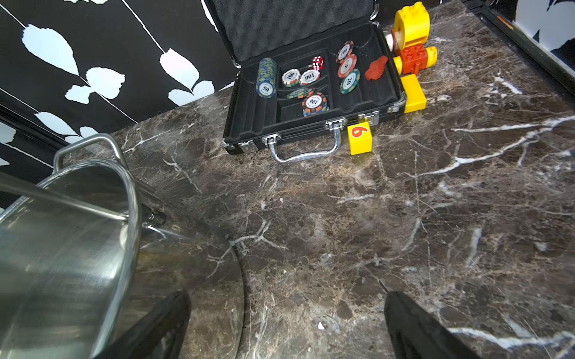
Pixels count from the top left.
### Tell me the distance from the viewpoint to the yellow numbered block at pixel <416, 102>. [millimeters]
270 millimeters

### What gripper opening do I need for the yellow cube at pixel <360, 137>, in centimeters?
2.9 centimeters

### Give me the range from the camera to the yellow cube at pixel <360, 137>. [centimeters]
26.3 centimeters

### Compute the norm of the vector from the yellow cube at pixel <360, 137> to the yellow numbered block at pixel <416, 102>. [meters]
0.091 meters

